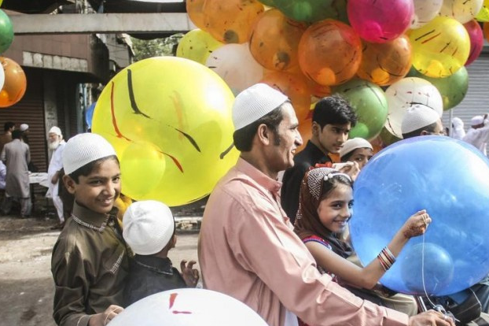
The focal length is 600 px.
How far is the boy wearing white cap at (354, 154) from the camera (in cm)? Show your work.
Opposite edges: (338, 152), (373, 152)
True size ≈ 23.6 cm
Size in pixels = 373 − 338 = 35 px
Depth = focal length × true size ÷ size in pixels = 600 × 23.6 ÷ 35 = 404.6 cm
